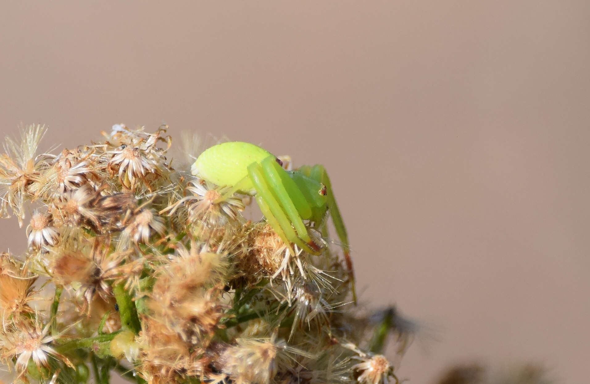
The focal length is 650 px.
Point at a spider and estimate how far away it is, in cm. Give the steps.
Pixel: (277, 192)
Endpoints: (207, 148), (349, 249)
Apparent size = √((349 − 207)² + (249 − 148)²) = 174 px
True size ≈ 1.1 cm
Distance from the camera = focal length × true size ÷ apparent size = 650 × 1.1 ÷ 174 = 4.1 cm
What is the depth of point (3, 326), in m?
0.033
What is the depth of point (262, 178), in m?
0.041
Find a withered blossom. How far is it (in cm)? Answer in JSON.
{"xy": [207, 203], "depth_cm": 3.5}
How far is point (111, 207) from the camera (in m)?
0.033
